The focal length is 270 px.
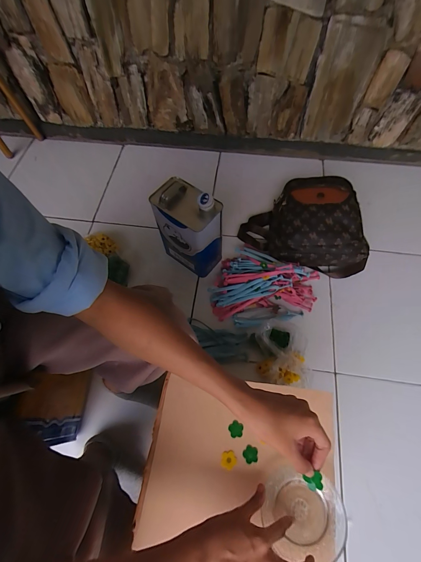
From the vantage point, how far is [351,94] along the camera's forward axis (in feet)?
2.661

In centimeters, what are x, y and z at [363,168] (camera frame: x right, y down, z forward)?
(56.7, -41.8, 99.2)

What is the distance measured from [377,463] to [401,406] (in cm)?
14.7

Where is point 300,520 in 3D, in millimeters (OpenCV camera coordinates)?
(126, 335, 373)

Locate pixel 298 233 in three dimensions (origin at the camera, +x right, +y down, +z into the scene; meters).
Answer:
(0.239, -0.129, 0.724)

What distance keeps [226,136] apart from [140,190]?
1.440 ft

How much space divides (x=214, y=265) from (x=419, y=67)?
78.7 centimetres

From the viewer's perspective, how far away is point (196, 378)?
0.307 metres

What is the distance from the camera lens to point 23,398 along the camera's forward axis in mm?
449

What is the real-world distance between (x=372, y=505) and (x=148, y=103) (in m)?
1.282

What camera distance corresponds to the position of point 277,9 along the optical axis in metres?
0.668

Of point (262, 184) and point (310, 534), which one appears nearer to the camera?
point (310, 534)

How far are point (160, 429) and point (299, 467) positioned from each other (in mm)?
225

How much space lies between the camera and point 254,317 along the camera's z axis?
74.9cm

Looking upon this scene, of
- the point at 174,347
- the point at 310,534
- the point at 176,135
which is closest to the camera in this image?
the point at 174,347

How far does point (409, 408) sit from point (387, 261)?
0.406m

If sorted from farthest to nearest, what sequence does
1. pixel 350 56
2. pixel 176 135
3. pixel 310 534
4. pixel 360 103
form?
pixel 176 135 → pixel 360 103 → pixel 350 56 → pixel 310 534

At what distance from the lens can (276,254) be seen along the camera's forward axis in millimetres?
770

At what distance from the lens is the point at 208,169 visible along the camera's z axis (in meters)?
1.073

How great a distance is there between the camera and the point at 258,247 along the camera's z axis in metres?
0.822

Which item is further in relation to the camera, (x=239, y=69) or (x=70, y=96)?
(x=70, y=96)

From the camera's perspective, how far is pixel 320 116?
2.843 feet
